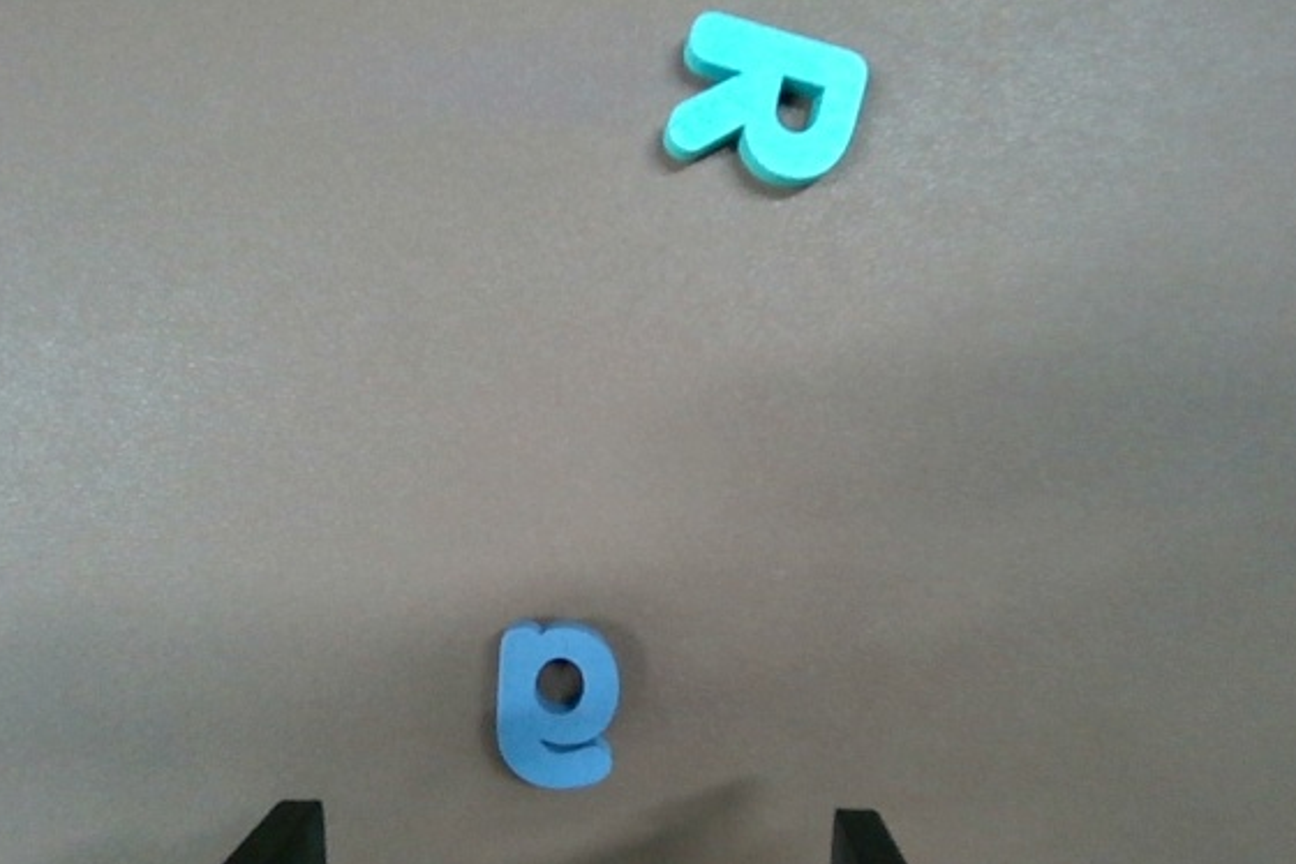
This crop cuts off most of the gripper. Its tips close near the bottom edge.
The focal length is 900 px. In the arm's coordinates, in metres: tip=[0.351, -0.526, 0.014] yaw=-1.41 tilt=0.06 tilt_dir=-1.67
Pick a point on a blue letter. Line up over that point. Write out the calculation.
Blue letter: pixel (553, 747)
Spot straight below the gripper: (580, 804)
Gap right in the image ≈ -0.006 m
Gap up in the image ≈ 0.014 m
Image right, in the arm's axes = (cos(yaw), sin(yaw)) = (cos(-1.41), sin(-1.41)) = (0.160, -0.987)
Image up, in the arm's axes = (-sin(yaw), cos(yaw)) = (0.987, 0.160)
Move = gap right × image right + gap up × image up = -0.006 × (0.160, -0.987) + 0.014 × (0.987, 0.160) = (0.013, 0.008) m
Goal = tip + move = (0.351, -0.526) + (0.013, 0.008) = (0.364, -0.518) m
Distance to move = √(0.013² + 0.008²) = 0.015 m
Lined up already (within 0.02 m)? 0.015 < 0.02, so yes
